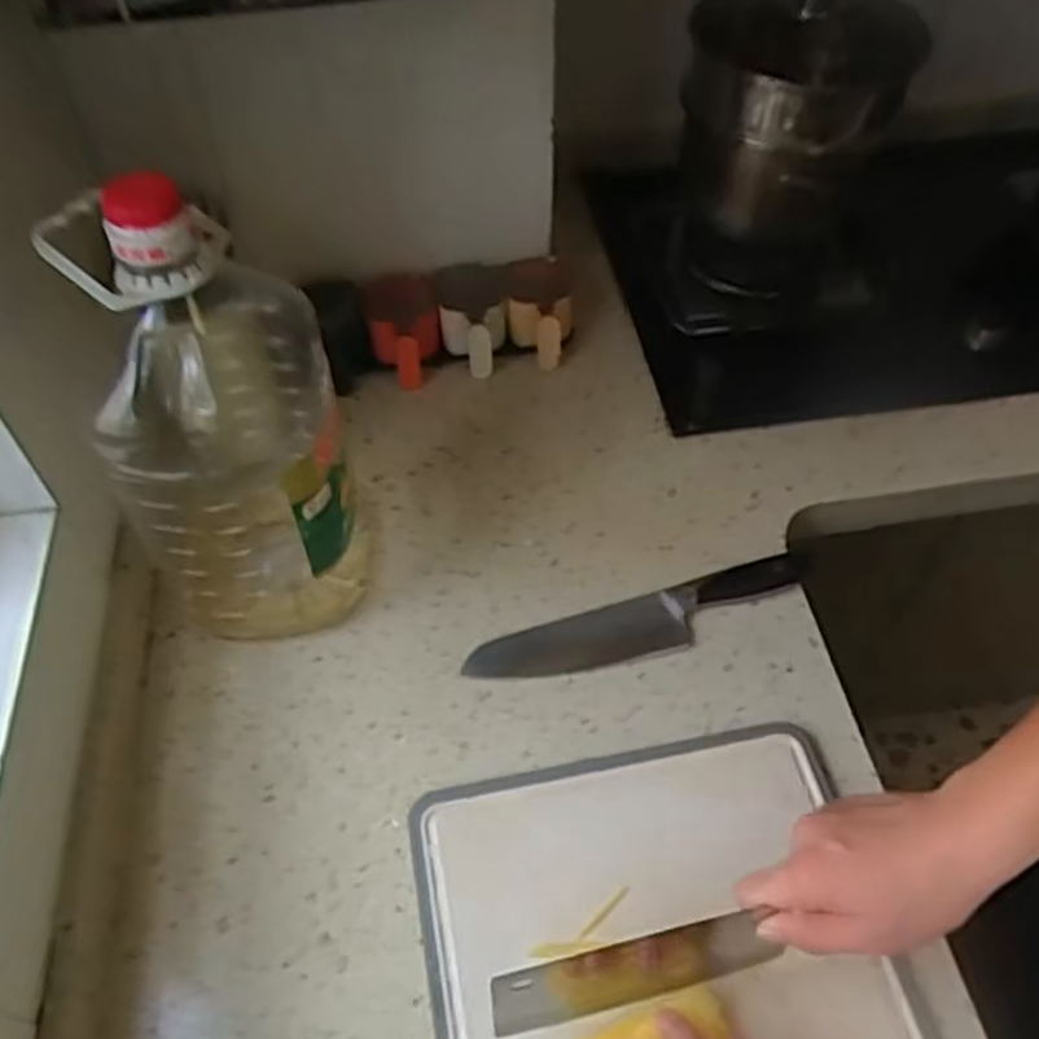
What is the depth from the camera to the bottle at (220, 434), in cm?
60.7
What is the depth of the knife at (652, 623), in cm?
69.9
